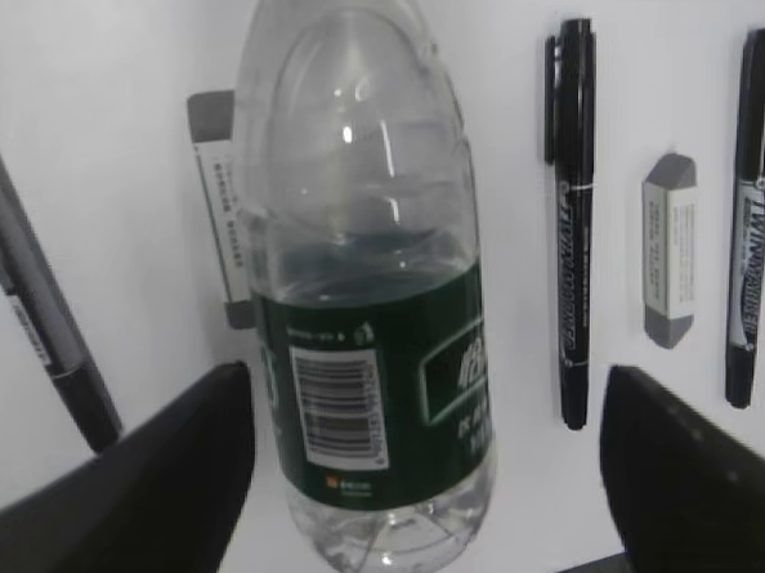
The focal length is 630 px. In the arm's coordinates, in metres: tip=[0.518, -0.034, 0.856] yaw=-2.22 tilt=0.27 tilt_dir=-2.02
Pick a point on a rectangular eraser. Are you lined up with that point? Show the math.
Rectangular eraser: pixel (671, 189)
Going straight down, the gripper lands at: (394, 360)
Gap right in the picture ≈ 0.103 m
Gap up in the picture ≈ 0.023 m
Picture right, in the arm's axes = (cos(yaw), sin(yaw)) = (cos(-2.22), sin(-2.22)) = (-0.605, -0.797)
Picture up, in the arm's axes = (-sin(yaw), cos(yaw)) = (0.797, -0.605)
Move = gap right × picture right + gap up × picture up = 0.103 × (-0.605, -0.797) + 0.023 × (0.797, -0.605) = (-0.044, -0.096) m
Target = tip + move = (0.518, -0.034) + (-0.044, -0.096) = (0.474, -0.130) m
Distance to move = √((-0.044)² + (-0.096)²) = 0.106 m
Lined up (within 0.02 m)? 0.106 ≥ 0.02, so no
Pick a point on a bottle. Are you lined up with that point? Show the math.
Bottle: pixel (356, 187)
Going straight down, the gripper lands at: (394, 360)
Gap right in the picture ≈ -0.006 m
Gap up in the picture ≈ 0.037 m
Picture right, in the arm's axes = (cos(yaw), sin(yaw)) = (cos(-2.22), sin(-2.22)) = (-0.605, -0.797)
Picture up, in the arm's axes = (-sin(yaw), cos(yaw)) = (0.797, -0.605)
Move = gap right × picture right + gap up × picture up = -0.006 × (-0.605, -0.797) + 0.037 × (0.797, -0.605) = (0.033, -0.018) m
Target = tip + move = (0.518, -0.034) + (0.033, -0.018) = (0.551, -0.052) m
Distance to move = √(0.033² + (-0.018)²) = 0.038 m
Lined up (within 0.02 m)? 0.038 ≥ 0.02, so no
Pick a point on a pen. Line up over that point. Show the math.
Pen: pixel (571, 52)
Going straight down, the gripper lands at: (394, 360)
Gap right in the picture ≈ 0.066 m
Gap up in the picture ≈ 0.067 m
Picture right, in the arm's axes = (cos(yaw), sin(yaw)) = (cos(-2.22), sin(-2.22)) = (-0.605, -0.797)
Picture up, in the arm's axes = (-sin(yaw), cos(yaw)) = (0.797, -0.605)
Move = gap right × picture right + gap up × picture up = 0.066 × (-0.605, -0.797) + 0.067 × (0.797, -0.605) = (0.013, -0.093) m
Target = tip + move = (0.518, -0.034) + (0.013, -0.093) = (0.531, -0.127) m
Distance to move = √(0.013² + (-0.093)²) = 0.094 m
Lined up before the move (within 0.02 m)? 0.094 ≥ 0.02, so no
